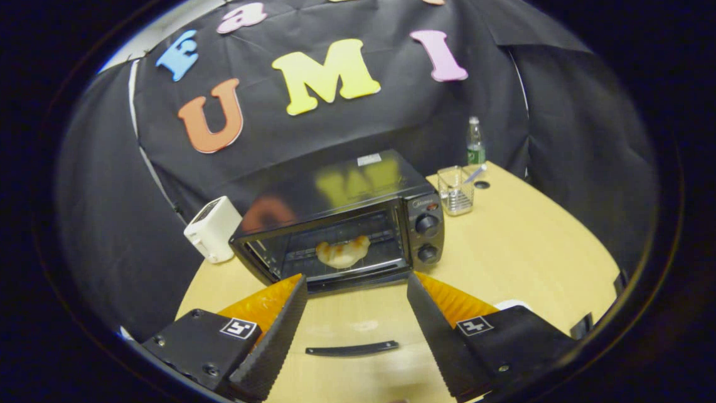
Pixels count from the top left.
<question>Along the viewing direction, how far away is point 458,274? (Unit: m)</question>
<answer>Close to 0.332 m.</answer>
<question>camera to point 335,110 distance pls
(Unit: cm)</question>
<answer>Looks like 65.0 cm.</answer>
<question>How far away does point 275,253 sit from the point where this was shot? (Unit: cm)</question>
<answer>Looks like 36.9 cm.</answer>
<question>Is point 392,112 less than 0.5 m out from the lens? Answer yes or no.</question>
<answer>No.</answer>
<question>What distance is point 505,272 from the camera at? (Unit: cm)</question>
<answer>The camera is 28.9 cm from point 505,272.</answer>
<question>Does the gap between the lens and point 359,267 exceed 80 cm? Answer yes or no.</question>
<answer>No.</answer>
